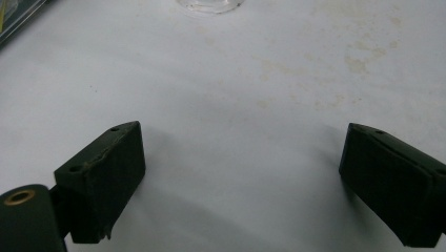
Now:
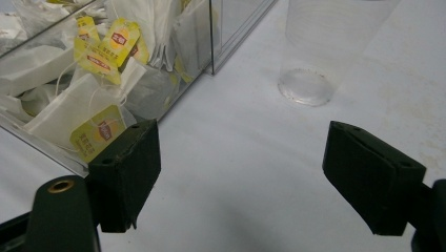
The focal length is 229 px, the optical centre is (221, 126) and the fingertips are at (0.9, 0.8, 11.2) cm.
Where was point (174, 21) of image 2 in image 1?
out of view
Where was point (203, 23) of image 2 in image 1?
out of view
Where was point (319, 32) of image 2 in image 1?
out of view
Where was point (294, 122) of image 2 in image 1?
[190, 35]
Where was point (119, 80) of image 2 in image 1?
out of view
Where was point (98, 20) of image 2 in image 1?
out of view
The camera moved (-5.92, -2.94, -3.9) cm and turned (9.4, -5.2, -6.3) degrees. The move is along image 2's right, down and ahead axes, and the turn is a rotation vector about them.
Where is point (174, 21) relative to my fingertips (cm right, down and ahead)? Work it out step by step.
In image 1: out of view, so can't triangulate
Depth ≈ 15.6 cm
Right of the camera = (x - centre x) × depth / focal length = (174 - 221) × 15.6 / 229 = -3.2 cm
Down from the camera = (y - centre y) × depth / focal length = (21 - 126) × 15.6 / 229 = -7.2 cm
Offset = (right, down, depth) - fingertips = (-3.2, -7.2, 15.6) - (0.9, 0.8, 11.2) = (-4.1, -8.0, 4.4) cm
Between the fingers? no
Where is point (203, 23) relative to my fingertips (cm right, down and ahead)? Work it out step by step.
In image 1: out of view, so can't triangulate
Depth ≈ 17.1 cm
Right of the camera = (x - centre x) × depth / focal length = (203 - 221) × 17.1 / 229 = -1.3 cm
Down from the camera = (y - centre y) × depth / focal length = (23 - 126) × 17.1 / 229 = -7.7 cm
Offset = (right, down, depth) - fingertips = (-1.3, -7.7, 17.1) - (0.9, 0.8, 11.2) = (-2.2, -8.5, 5.9) cm
Between the fingers? no
